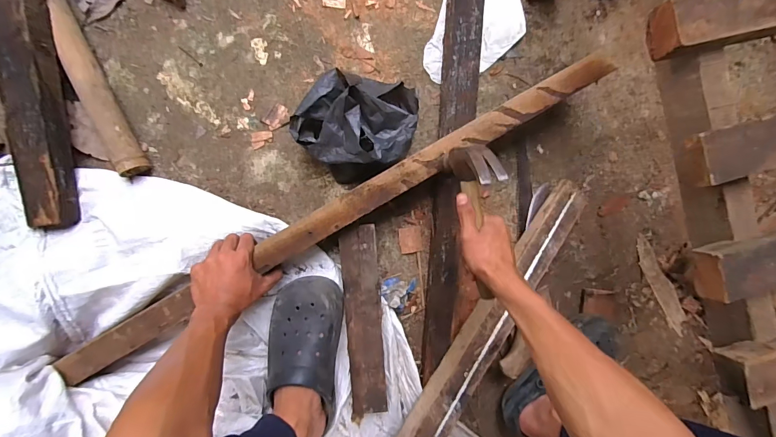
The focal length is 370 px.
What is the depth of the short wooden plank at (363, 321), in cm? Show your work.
Edges: (355, 227), (371, 412)
Actual size ≈ 30.8 cm
Apparent size = sqrt((371 - 355)^2 + (412 - 227)^2) = 186 px
Depth = focal length * actual size / apparent size = 370 * 30.8 / 186 = 61.3 cm
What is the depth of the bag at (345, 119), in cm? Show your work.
Edges: (288, 126), (417, 126)
Actual size ≈ 20.9 cm
Apparent size = 417 - 288 = 129 px
Depth = focal length * actual size / apparent size = 370 * 20.9 / 129 = 59.9 cm
